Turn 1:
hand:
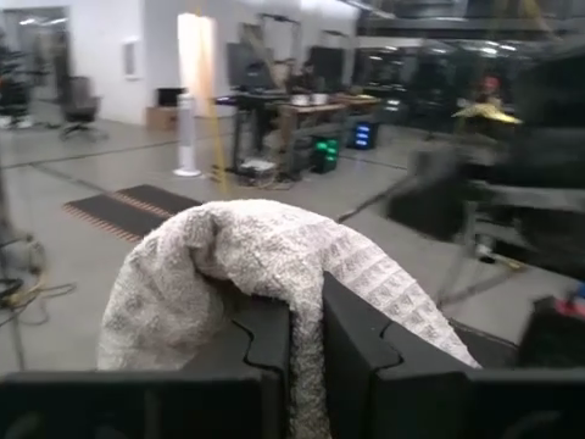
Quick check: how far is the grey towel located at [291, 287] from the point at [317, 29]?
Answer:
A straight line from the grey towel located at [291, 287] to the point at [317, 29] would be 5.77 metres long.
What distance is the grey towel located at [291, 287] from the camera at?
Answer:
The distance from the camera to the grey towel located at [291, 287] comes out to 0.09 metres.
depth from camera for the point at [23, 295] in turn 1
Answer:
From the lens, the point at [23, 295] in turn 1 is about 2.07 metres away.
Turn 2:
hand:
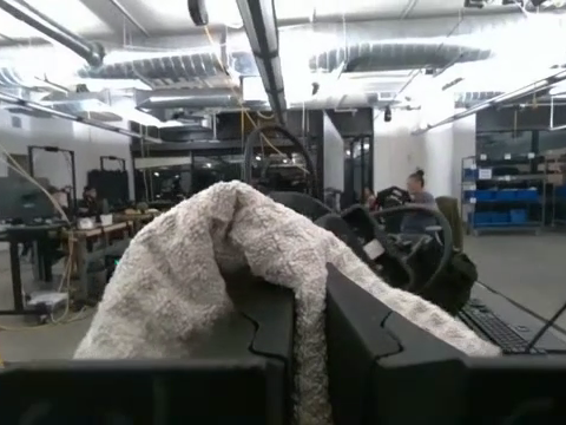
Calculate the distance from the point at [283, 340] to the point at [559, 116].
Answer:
The distance separating the point at [283, 340] and the point at [559, 116] is roughly 6.81 metres.
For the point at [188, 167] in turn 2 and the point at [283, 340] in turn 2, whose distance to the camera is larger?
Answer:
Between the point at [283, 340] in turn 2 and the point at [188, 167] in turn 2, the one that lies farther from the camera is the point at [188, 167] in turn 2.
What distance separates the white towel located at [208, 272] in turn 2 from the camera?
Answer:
The white towel located at [208, 272] in turn 2 has a depth from the camera of 0.10 metres.
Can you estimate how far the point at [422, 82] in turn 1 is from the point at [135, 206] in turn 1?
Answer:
Straight-line distance, the point at [135, 206] in turn 1 to the point at [422, 82] in turn 1: 3.91 metres.
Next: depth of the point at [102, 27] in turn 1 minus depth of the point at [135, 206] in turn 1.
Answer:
The point at [102, 27] in turn 1 is farther from the camera than the point at [135, 206] in turn 1 by 1.99 metres.
